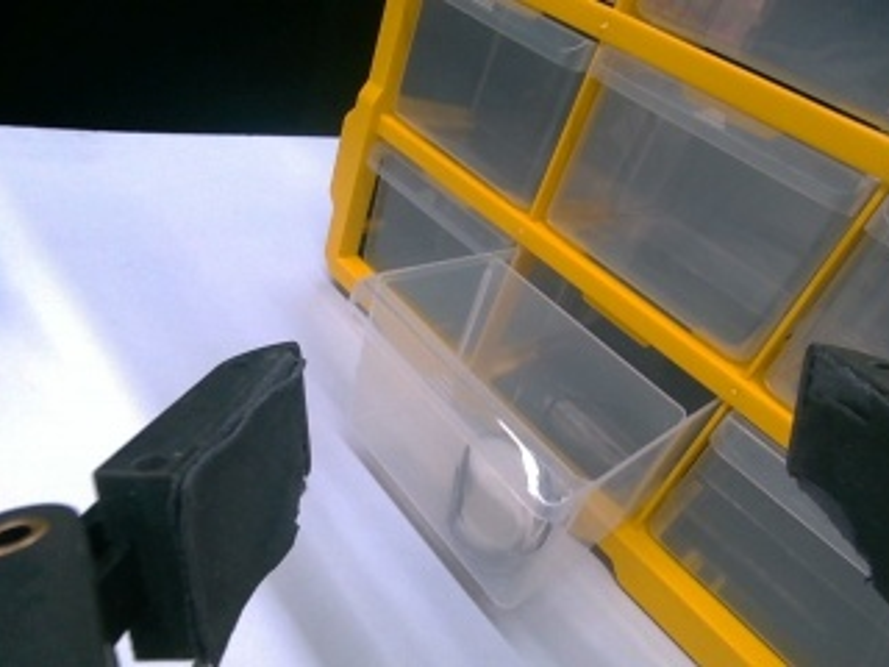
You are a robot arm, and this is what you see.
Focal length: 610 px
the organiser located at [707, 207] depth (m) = 0.234
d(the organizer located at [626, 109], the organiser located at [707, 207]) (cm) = 5.3
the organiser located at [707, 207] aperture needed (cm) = 10.8
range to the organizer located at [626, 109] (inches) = 9.8
